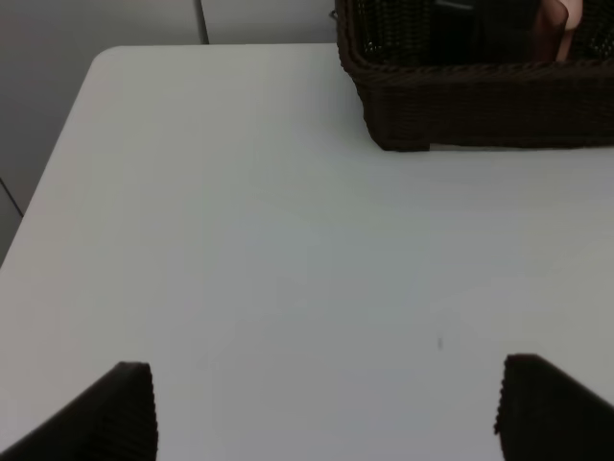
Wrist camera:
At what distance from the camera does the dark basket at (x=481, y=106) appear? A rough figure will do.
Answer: 49 cm
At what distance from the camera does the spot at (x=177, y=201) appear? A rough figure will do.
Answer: 52 cm
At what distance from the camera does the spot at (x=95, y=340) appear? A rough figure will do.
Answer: 43 cm
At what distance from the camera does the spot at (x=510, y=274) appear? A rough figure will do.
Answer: 45 cm
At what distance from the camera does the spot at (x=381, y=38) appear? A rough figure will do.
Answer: 62 cm
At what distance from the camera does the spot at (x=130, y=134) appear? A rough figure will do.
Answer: 58 cm
